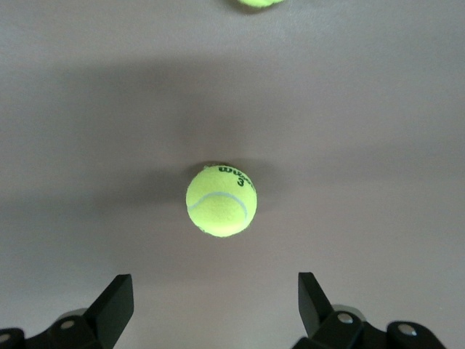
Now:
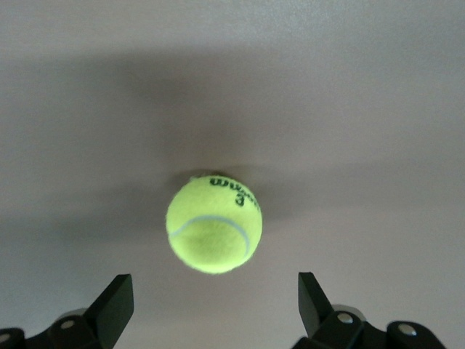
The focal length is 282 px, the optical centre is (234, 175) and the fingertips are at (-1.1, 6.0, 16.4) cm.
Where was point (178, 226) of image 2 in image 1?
[195, 200]
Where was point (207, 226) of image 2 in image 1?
[217, 200]
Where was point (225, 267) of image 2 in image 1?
[229, 231]
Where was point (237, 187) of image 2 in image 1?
[238, 173]
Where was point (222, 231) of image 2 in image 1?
[228, 204]
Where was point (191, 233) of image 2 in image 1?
[205, 205]
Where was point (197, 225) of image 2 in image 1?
[210, 199]
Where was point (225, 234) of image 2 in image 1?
[230, 205]
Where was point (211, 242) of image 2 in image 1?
[219, 211]
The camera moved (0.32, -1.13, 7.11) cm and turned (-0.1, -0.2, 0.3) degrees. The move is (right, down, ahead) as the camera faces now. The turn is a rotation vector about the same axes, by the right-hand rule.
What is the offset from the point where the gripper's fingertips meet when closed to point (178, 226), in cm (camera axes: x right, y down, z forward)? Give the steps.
Match in image 1: (195, 200)
Lens distortion: small
Corrected for the turn = (195, 200) rotated by (0.1, 0.2, -0.3) degrees = (196, 200)
Disparity in y = 200 - 226 = -26 px
Pixels from centre = 200 - 175 = 25 px
Depth = (focal length × move down - pixels from centre × move ahead) / disparity = (282 × (-1.13) - 25 × 7.11) / (-26) = (-318.66 - 177.75) / (-26) = -496.41 / (-26) = 19.1 cm
Right of the camera = (x - centre x) × depth / focal length = (178 - 234) × 19.1 / 282 = -3.8 cm
Down from the camera = (y - centre y) × depth / focal length = (226 - 175) × 19.1 / 282 = 3.5 cm
Offset = (right, down, depth) - fingertips = (-3.8, 3.5, 19.1) - (-1.1, 6.0, 16.4) = (-2.7, -2.5, 2.7) cm
Between the fingers? no
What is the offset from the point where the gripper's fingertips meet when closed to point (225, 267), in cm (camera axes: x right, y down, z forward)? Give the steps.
Match in image 1: (229, 231)
Lens distortion: small
Corrected for the turn = (229, 231) rotated by (0.1, 0.2, -0.3) degrees = (230, 231)
Disparity in y = 231 - 267 = -36 px
Pixels from centre = 231 - 175 = 56 px
Depth = (focal length × move down - pixels from centre × move ahead) / disparity = (282 × (-1.13) - 56 × 7.11) / (-36) = (-318.66 - 398.16) / (-36) = -716.82 / (-36) = 19.9 cm
Right of the camera = (x - centre x) × depth / focal length = (225 - 234) × 19.9 / 282 = -0.6 cm
Down from the camera = (y - centre y) × depth / focal length = (267 - 175) × 19.9 / 282 = 6.5 cm
Offset = (right, down, depth) - fingertips = (-0.6, 6.5, 19.9) - (-1.1, 6.0, 16.4) = (0.5, 0.5, 3.5) cm
Between the fingers? no
